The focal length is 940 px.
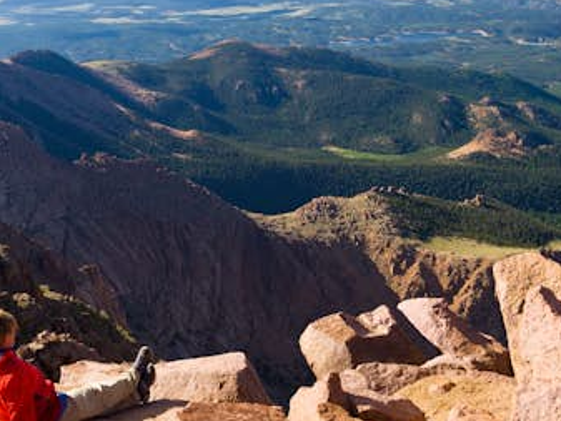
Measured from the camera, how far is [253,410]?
45.8ft

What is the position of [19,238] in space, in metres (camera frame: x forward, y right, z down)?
(56.91, -15.88, 1.72)

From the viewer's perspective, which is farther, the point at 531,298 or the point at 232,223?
the point at 232,223

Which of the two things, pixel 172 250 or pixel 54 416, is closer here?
pixel 54 416

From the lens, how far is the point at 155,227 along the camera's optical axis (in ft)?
255

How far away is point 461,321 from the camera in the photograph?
25.7 metres

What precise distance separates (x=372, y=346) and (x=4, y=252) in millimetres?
27622

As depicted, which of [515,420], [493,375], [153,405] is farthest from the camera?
[493,375]

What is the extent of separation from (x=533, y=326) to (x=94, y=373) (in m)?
7.46

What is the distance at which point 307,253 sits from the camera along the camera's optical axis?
259ft

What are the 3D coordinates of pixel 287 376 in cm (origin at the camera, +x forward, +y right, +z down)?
(6349, 44, 1114)

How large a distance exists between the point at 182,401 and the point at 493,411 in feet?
17.1

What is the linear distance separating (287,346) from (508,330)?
51.6 metres

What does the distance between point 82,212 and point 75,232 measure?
303 centimetres

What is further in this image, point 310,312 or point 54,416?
point 310,312

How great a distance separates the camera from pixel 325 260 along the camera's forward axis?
79.0m

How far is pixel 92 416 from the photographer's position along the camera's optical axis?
13045mm

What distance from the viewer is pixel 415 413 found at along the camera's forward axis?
1493 cm

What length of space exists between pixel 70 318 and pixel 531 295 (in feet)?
86.5

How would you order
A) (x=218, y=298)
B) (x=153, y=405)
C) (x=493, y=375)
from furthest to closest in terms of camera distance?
(x=218, y=298)
(x=493, y=375)
(x=153, y=405)

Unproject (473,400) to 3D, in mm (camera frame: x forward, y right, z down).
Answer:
(16431, 3325, 3268)

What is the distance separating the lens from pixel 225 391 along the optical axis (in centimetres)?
1501

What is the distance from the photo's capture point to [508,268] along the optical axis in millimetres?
19909
